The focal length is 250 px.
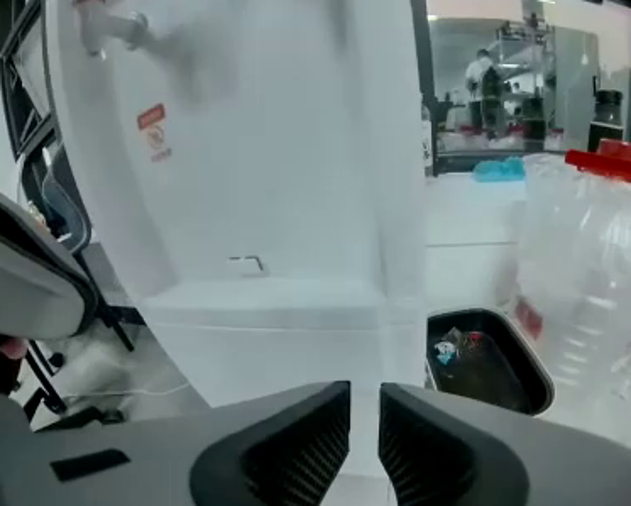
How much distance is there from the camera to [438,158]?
68.1 centimetres

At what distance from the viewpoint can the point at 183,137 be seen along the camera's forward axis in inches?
7.25

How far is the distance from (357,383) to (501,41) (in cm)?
126.1

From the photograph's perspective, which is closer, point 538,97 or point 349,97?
point 349,97

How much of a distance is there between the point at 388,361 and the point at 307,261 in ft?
0.342

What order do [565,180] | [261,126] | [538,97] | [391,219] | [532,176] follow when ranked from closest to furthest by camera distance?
[391,219], [261,126], [565,180], [532,176], [538,97]

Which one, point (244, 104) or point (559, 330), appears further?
point (559, 330)

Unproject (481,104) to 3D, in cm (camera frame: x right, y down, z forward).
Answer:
(63.7, -61.9, 80.7)

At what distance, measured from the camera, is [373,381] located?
0.204 metres

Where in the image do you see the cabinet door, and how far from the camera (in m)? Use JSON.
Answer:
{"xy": [274, 337], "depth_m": 0.207}

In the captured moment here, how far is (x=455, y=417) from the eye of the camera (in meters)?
0.066

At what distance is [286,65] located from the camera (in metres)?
0.138

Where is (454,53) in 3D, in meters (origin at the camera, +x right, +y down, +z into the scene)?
(0.492, -0.787, 0.746)

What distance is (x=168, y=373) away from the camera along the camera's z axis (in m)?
0.735

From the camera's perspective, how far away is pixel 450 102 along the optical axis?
2.797 feet

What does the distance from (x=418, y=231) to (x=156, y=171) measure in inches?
8.49

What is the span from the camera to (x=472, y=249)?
1.550 ft

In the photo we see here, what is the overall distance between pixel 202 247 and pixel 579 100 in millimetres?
1422

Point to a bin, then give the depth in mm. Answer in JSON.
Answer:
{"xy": [484, 359], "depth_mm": 379}
